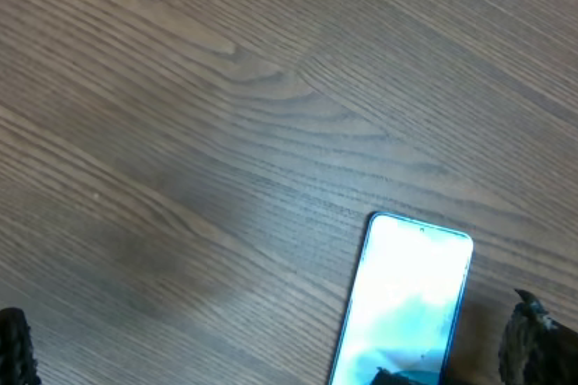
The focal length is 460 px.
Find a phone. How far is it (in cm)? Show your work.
Location: (406, 298)
Edge pixels: (346, 315), (451, 341)
Apparent span = √((451 - 346)² + (341 - 315)²) = 108 px
Real span ≈ 8.3 cm
Distance from the camera = focal length · real span / apparent span = 460 · 8.3 / 108 = 35.4 cm
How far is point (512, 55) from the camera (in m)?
0.359
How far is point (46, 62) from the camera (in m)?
0.324
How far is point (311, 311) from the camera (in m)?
0.334
